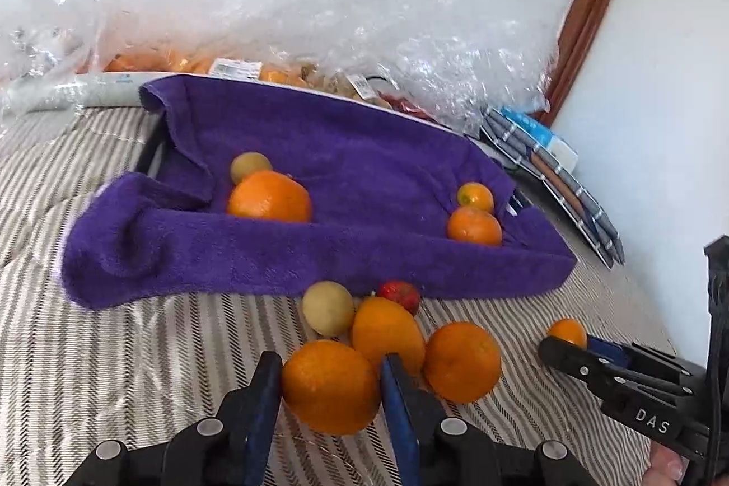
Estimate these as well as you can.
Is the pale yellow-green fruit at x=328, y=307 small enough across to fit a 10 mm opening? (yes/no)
No.

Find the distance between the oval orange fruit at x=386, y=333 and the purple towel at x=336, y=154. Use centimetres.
19.0 cm.

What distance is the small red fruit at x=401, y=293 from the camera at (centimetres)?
17.2 cm.

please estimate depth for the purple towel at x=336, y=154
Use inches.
11.1 in.

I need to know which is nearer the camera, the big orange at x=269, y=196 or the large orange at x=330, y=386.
The large orange.

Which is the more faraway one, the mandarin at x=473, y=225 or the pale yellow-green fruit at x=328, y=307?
The mandarin.

